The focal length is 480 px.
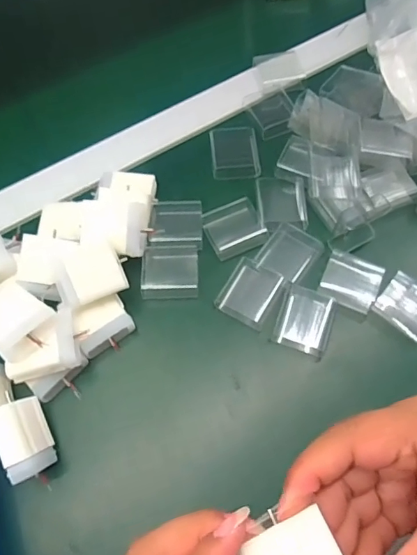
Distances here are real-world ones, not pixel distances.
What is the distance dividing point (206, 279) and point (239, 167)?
111mm

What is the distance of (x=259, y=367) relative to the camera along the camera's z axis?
0.360 metres

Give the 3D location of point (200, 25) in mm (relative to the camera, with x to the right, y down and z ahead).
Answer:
(-14, -427, 793)

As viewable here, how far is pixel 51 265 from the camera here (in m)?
0.354

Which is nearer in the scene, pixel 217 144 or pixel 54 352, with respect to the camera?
pixel 54 352

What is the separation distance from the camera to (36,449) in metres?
0.312

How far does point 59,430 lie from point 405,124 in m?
0.369

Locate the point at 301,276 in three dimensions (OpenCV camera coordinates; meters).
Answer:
(0.073, -0.001, 0.372)

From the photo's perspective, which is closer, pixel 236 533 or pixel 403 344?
pixel 236 533

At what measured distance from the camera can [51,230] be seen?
380mm

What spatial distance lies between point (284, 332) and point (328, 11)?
41.9 centimetres

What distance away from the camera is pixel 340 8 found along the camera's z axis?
55.8 centimetres

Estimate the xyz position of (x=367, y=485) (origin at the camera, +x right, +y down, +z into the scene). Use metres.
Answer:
(0.075, 0.099, 0.228)

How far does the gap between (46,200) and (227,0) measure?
561mm

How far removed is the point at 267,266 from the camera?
38.2 cm

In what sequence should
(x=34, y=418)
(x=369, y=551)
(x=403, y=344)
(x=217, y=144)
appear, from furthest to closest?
(x=217, y=144) > (x=403, y=344) > (x=34, y=418) > (x=369, y=551)

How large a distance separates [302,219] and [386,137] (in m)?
0.122

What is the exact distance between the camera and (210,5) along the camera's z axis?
77.5 centimetres

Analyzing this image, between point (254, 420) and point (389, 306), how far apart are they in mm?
139

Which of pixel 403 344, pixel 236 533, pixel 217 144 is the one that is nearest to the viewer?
pixel 236 533

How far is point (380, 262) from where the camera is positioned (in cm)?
40.2

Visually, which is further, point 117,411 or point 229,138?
point 229,138

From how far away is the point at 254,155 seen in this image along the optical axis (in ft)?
1.424
